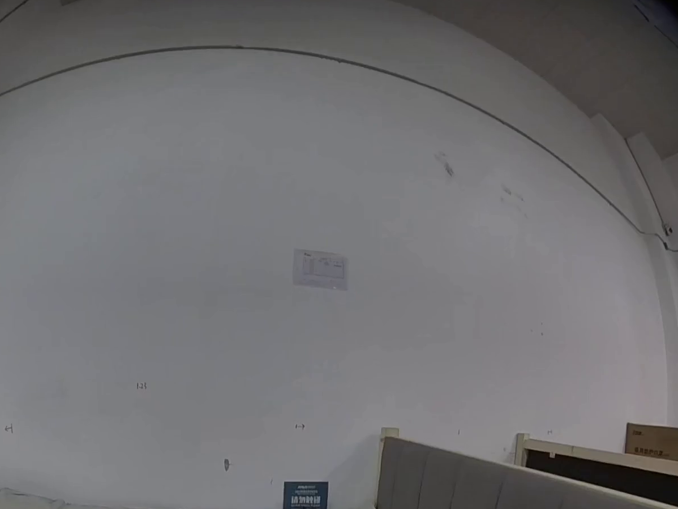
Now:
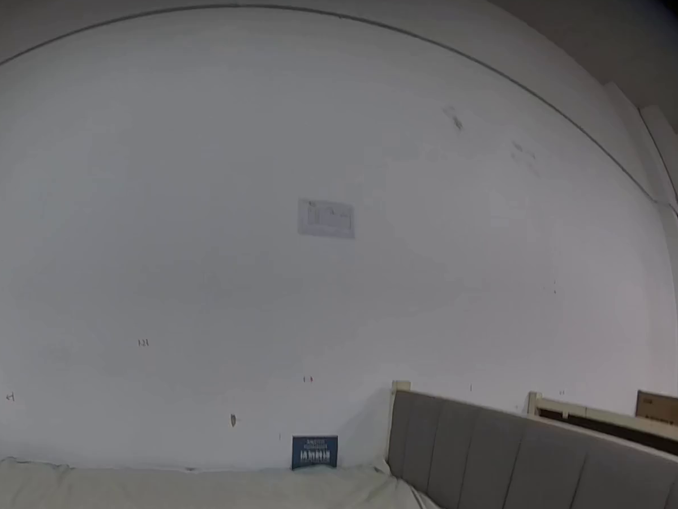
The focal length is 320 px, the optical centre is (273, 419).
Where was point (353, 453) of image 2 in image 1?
[343, 498]
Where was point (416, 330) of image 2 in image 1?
[405, 378]
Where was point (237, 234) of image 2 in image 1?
[235, 283]
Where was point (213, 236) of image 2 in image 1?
[211, 284]
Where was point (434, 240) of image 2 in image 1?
[424, 289]
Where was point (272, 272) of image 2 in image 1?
[267, 321]
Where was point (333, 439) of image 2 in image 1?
[324, 485]
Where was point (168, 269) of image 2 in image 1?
[167, 315]
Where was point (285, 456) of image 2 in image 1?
[276, 501]
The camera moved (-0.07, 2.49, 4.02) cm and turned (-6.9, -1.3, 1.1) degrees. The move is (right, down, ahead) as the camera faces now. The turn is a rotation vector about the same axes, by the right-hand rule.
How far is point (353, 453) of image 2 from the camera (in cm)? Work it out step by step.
Match in image 1: (343, 498)
Lens distortion: small
With the camera's turn undone = (343, 498) rotated by (6.9, 1.3, -1.1) degrees = (350, 457)
Shift in y = 457 - 453 = 4 px, too small to triangulate
Depth by eye ≈ 123.5 cm
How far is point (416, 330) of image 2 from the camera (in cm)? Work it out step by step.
Match in image 1: (405, 378)
Lens distortion: too large to triangulate
Depth by eye ≈ 117.6 cm
